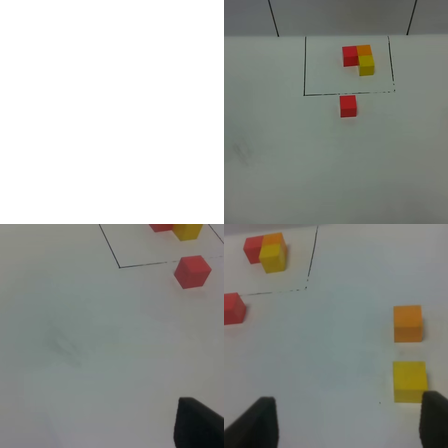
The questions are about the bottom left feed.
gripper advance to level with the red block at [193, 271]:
33.8 cm
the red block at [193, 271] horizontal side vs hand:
right
